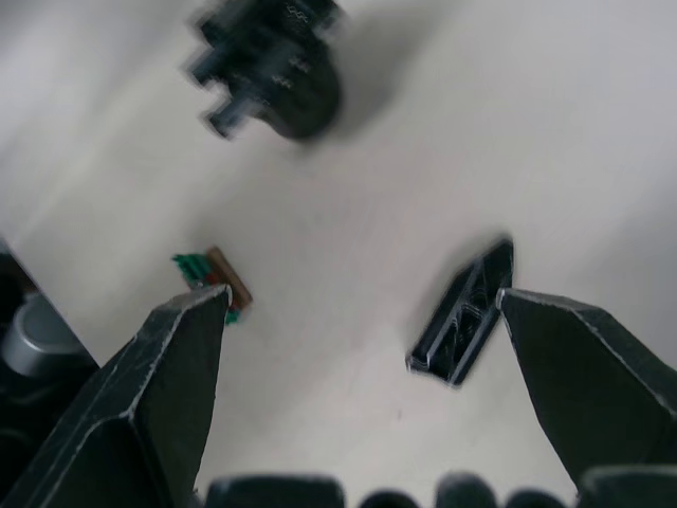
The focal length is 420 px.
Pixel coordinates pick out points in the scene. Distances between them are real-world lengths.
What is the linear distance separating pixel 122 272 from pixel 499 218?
0.747 feet

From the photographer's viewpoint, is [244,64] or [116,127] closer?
[244,64]

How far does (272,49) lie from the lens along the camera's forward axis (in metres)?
0.171

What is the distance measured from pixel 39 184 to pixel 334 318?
23.8 cm

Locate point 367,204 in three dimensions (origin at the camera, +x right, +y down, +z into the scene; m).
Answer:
(0.014, -0.027, 0.227)

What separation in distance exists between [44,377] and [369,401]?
25.9cm

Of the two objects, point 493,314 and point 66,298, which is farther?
point 66,298

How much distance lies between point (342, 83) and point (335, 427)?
190 millimetres

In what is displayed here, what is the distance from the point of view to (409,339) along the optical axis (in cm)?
21.3

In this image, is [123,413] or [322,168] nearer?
[123,413]

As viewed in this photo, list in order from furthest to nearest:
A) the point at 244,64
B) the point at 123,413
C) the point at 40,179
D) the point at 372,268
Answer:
the point at 40,179 → the point at 372,268 → the point at 244,64 → the point at 123,413

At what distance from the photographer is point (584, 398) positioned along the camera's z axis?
0.073 meters

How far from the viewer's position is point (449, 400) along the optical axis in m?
0.202

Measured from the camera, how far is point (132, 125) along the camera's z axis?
0.904 ft

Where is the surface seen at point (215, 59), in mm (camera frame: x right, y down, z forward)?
(-52, -80, 168)

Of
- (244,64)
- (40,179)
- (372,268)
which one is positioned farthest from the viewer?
(40,179)

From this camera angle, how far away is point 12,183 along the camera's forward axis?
0.299 meters

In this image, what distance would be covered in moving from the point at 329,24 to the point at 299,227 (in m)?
0.104

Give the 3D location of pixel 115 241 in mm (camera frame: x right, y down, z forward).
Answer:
(-146, -8, 267)

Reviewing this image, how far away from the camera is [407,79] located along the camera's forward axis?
22.7 cm

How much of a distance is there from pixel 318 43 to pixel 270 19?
0.023 m

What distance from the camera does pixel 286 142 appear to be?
0.243 meters

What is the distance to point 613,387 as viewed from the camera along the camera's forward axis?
67 mm
